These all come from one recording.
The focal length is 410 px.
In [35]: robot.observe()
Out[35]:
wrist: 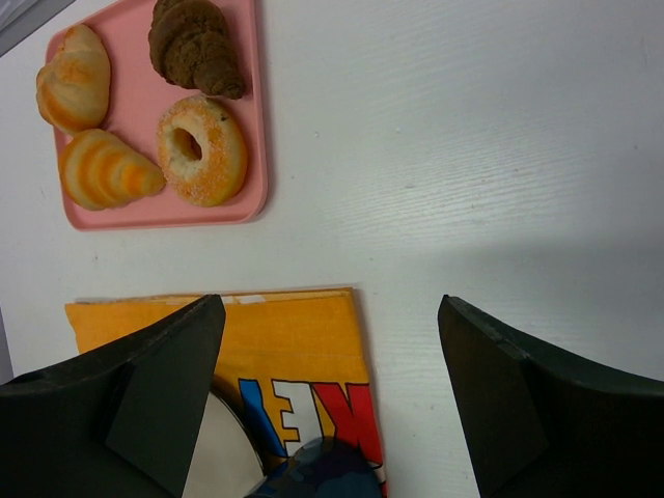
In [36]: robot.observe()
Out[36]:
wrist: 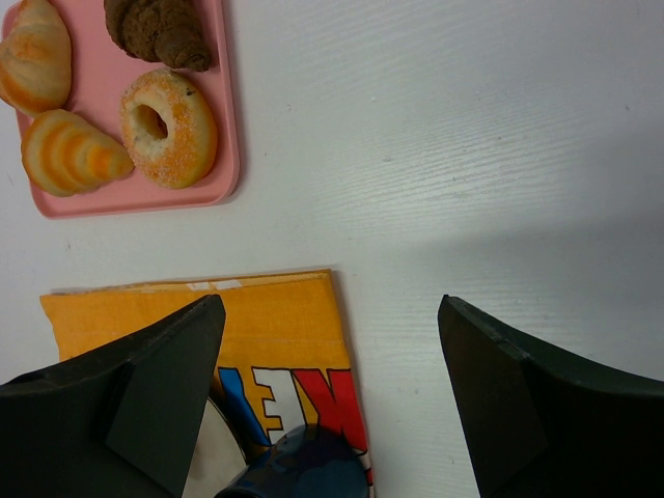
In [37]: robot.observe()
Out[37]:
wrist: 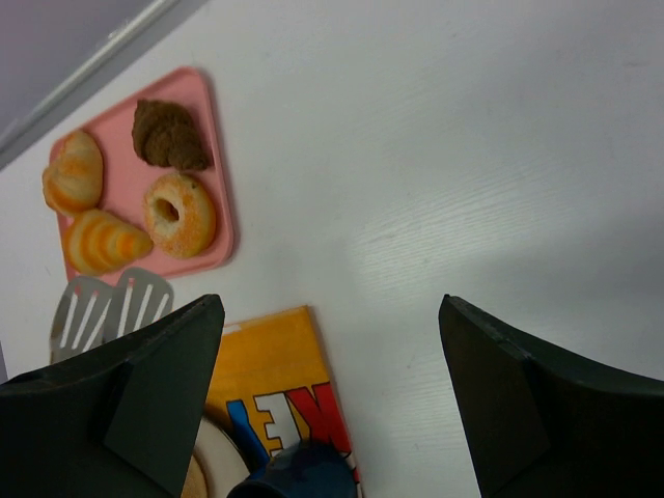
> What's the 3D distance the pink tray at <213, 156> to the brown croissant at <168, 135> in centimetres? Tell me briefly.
Approximately 4.8 cm.
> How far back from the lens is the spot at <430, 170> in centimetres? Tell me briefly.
That's 32.5 cm.
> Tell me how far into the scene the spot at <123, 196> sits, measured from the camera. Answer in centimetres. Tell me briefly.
Roughly 50.5 cm.
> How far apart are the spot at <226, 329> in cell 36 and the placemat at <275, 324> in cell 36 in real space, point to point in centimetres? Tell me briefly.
Somewhere around 5.2 cm.
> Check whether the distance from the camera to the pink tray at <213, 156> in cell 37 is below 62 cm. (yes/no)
Yes
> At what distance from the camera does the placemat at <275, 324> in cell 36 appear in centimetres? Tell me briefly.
Approximately 31.9 cm.
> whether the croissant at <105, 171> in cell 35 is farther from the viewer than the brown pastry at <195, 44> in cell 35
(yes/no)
Yes
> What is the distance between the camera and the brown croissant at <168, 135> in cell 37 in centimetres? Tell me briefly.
It's roughly 41.1 cm from the lens.
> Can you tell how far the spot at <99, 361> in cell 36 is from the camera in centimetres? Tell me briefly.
8.5 cm.
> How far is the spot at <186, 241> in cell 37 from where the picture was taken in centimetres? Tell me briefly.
Looks like 41.3 cm.
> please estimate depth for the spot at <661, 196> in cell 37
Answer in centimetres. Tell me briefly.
I'd estimate 25.4 cm.
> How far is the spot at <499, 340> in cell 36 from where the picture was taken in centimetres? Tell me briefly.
That's 9.7 cm.
